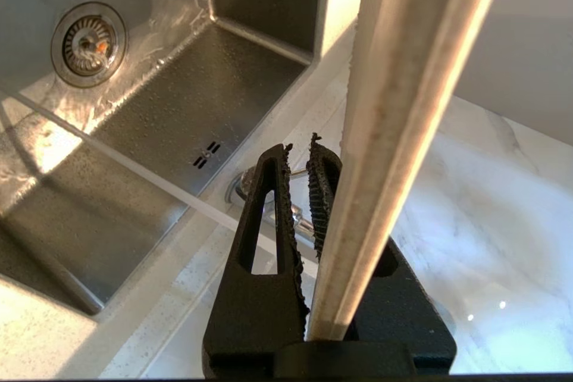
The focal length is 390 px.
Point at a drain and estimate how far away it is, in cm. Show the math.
Location: (89, 32)
Edges: (88, 2), (88, 86)
Apparent span = 86 - 2 = 84 px
Real span ≈ 10.2 cm
Distance = focal length * real span / apparent span = 390 * 10.2 / 84 = 47.4 cm
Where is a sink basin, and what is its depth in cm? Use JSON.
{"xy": [5, 191], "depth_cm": 45.9}
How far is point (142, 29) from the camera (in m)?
0.519
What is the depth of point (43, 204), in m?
0.480
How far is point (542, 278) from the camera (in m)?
0.506
